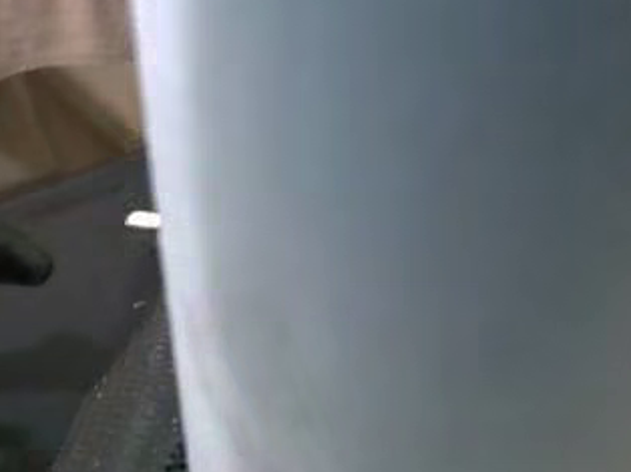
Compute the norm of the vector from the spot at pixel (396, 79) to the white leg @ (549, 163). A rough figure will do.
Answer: approximately 0.01 metres
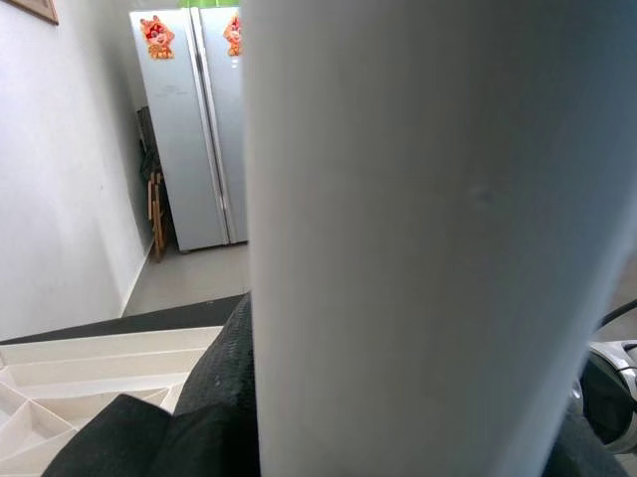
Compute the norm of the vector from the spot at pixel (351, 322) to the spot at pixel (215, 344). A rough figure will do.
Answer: approximately 0.04 metres
